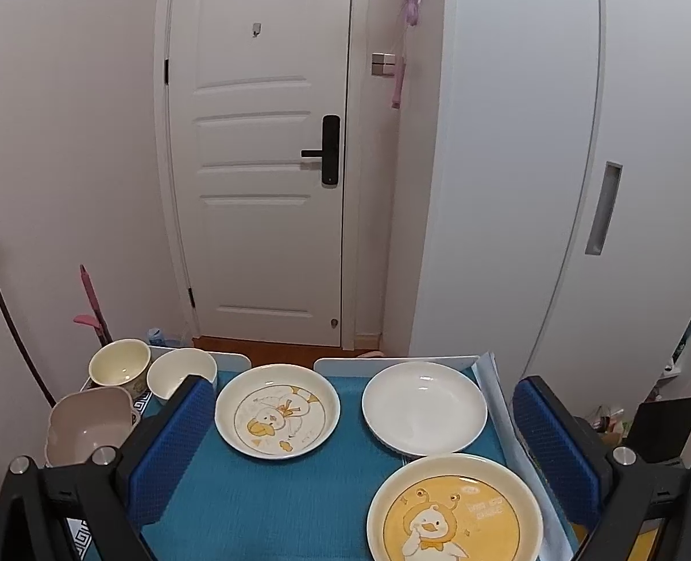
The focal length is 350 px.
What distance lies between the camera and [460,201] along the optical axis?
21.69 inches

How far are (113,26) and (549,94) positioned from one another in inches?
49.61

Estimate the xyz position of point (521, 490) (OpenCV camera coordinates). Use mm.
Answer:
(211, 258, 333)

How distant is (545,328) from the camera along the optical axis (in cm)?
70.4

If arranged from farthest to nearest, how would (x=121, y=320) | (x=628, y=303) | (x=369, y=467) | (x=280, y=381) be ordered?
(x=121, y=320)
(x=628, y=303)
(x=280, y=381)
(x=369, y=467)

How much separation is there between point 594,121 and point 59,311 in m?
1.36

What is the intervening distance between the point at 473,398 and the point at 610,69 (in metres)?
0.60

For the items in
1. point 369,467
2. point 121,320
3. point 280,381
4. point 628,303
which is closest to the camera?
point 369,467

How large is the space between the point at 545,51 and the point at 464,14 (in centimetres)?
13.9

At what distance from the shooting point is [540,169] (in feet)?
1.66

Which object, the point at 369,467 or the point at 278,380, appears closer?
the point at 369,467

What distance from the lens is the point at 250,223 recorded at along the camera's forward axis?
1.41m

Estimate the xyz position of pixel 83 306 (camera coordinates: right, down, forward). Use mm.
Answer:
(-842, 82, 900)

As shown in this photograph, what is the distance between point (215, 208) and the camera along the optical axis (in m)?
1.38

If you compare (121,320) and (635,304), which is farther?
(121,320)

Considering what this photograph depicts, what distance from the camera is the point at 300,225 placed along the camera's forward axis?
1417 millimetres

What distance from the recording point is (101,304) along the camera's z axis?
1.00 meters

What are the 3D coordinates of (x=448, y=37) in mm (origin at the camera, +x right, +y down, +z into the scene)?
(144, -349, 402)

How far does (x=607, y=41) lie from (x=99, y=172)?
1354 mm

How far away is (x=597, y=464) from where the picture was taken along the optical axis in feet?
0.20

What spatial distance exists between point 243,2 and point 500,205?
45.09 inches

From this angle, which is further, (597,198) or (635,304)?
(635,304)

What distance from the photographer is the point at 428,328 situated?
2.326 feet
